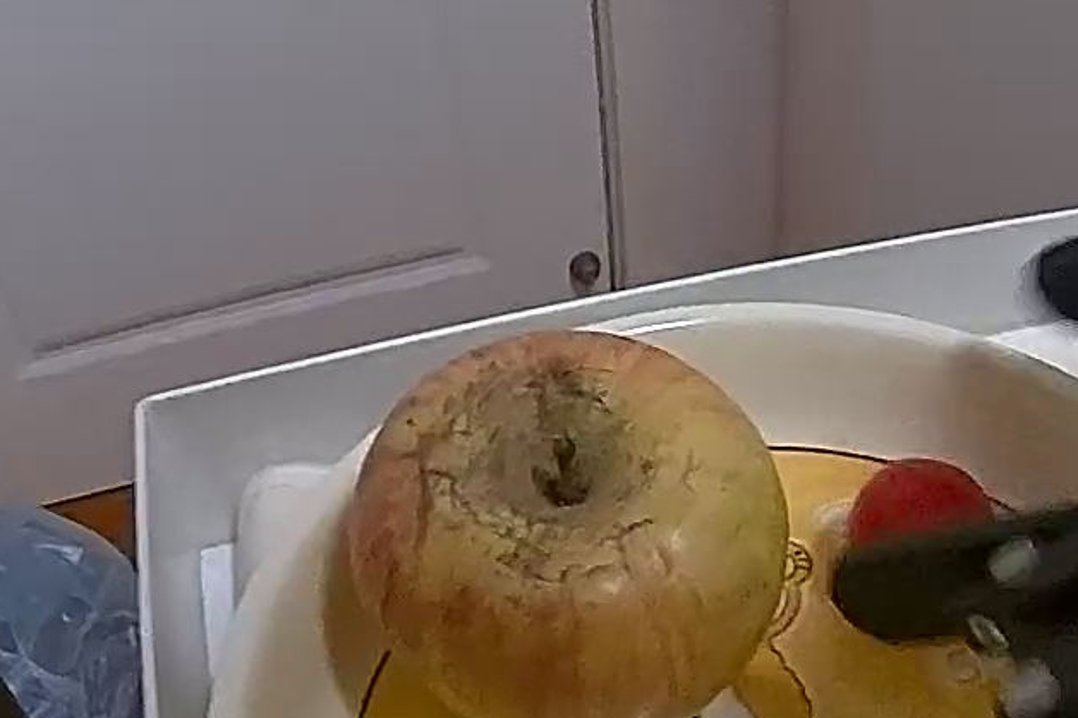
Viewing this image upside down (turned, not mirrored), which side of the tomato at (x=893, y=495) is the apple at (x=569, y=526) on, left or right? right
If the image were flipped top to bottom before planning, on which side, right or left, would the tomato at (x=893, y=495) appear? right
